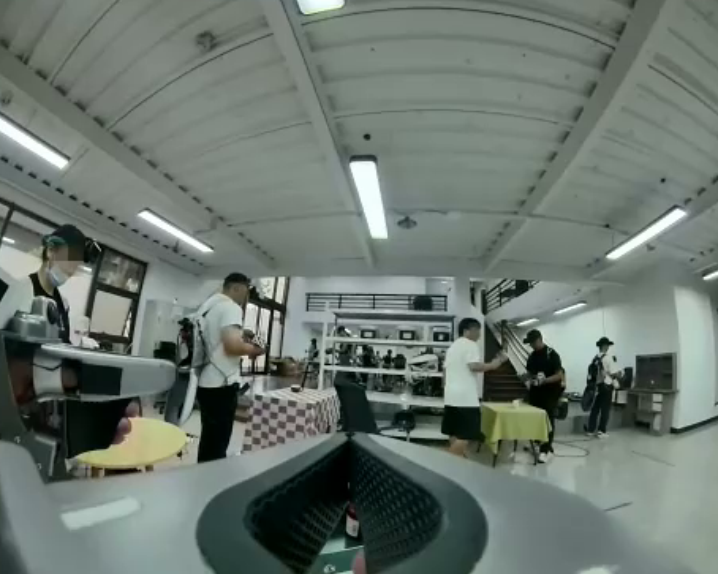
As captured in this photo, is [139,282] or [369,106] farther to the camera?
[139,282]

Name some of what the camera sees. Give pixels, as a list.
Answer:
- box (329, 562)
- bottle (353, 521)

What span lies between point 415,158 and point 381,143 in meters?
0.406

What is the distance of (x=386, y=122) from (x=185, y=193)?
9.312 feet

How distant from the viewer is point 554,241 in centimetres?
346.2

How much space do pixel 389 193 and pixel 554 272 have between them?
352.1 cm

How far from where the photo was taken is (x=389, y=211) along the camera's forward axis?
11.464 feet

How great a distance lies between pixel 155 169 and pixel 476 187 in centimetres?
396.4

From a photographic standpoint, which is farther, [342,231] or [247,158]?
[342,231]

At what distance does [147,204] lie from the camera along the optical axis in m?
3.258

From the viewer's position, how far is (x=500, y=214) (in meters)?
3.131

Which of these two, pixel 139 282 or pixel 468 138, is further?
pixel 139 282

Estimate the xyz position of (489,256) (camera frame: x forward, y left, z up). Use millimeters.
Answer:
(3948, -2261, 571)

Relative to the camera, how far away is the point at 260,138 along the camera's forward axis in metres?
2.216

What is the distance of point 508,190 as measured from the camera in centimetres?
268.5

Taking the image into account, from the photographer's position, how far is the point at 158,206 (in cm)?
332.3

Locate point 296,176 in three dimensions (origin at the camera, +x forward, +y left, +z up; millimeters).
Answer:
(2854, 755, 1377)

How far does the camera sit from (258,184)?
2.986 m
